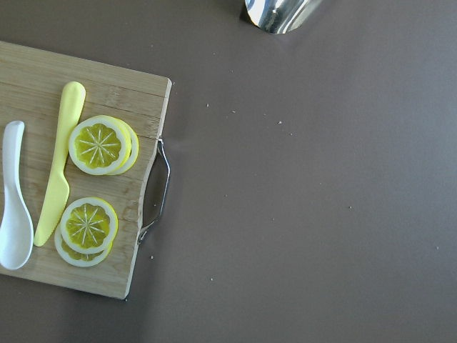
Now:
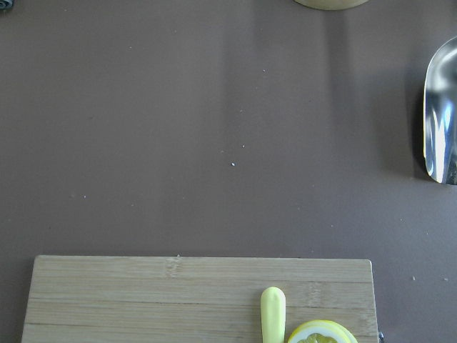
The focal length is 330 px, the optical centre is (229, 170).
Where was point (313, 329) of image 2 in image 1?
[100, 120]
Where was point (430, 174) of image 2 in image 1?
[249, 12]
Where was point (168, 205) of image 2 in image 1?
out of view
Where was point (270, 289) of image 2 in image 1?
[73, 82]
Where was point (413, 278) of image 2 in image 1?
[207, 105]
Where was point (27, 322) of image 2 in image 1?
out of view
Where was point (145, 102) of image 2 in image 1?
out of view
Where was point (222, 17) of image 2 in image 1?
out of view
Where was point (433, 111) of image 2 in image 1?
out of view
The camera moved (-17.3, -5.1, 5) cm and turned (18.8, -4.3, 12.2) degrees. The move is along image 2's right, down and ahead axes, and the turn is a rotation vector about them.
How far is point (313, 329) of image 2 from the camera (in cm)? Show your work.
Same point in image 1: (100, 120)
Lens distortion: small
Corrected for the turn = (100, 120) rotated by (-18.8, 4.3, -12.2) degrees = (130, 254)
Shift in x = 130 − 313 = -183 px
Pixels from centre = 130 − 229 = -99 px
Depth = (focal length × move right − pixels from centre × move ahead) / shift = (330 × (-17.3) − (-99) × 5) / (-183) = (-5709 − (-495)) / (-183) = -5214 / (-183) = 28.5 cm
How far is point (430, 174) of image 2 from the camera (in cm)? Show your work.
Same point in image 1: (249, 12)
Lens distortion: small
Corrected for the turn = (249, 12) rotated by (-18.8, 4.3, -12.2) degrees = (251, 127)
Shift in x = 251 − 430 = -179 px
Pixels from centre = 251 − 229 = 22 px
Depth = (focal length × move right − pixels from centre × move ahead) / shift = (330 × (-17.3) − 22 × 5) / (-179) = (-5709 − 110) / (-179) = -5819 / (-179) = 32.5 cm
